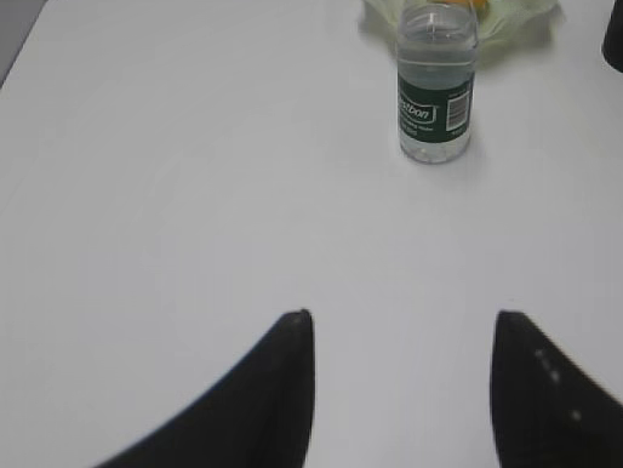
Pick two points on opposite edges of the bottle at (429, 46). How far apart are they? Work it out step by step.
True size ~ 5.4 cm
Endpoints: (396, 46), (475, 46)
Size in pixels = 475 - 396 = 79 px
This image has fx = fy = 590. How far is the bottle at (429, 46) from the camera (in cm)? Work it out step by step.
Depth = focal length * true size / size in pixels = 590 * 5.4 / 79 = 40.3 cm
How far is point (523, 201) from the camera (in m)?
0.454
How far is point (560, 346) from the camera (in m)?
0.375
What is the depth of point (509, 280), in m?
0.407
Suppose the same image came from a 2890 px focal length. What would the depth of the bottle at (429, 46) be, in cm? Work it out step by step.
Depth = focal length * true size / size in pixels = 2890 * 5.4 / 79 = 197.5 cm
